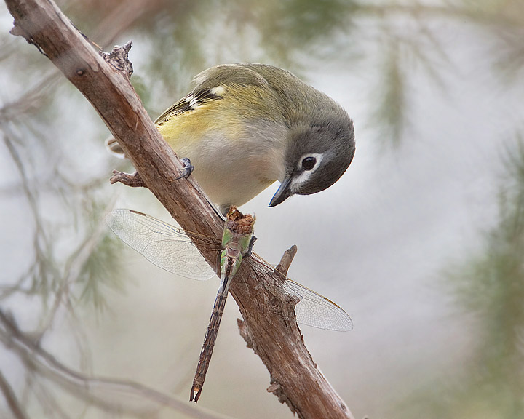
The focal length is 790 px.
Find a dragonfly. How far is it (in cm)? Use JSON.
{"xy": [230, 260], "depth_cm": 26.0}
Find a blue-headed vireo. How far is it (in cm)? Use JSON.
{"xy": [257, 133], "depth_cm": 30.6}
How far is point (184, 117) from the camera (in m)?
0.311
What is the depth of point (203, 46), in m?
0.333
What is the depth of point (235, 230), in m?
0.259
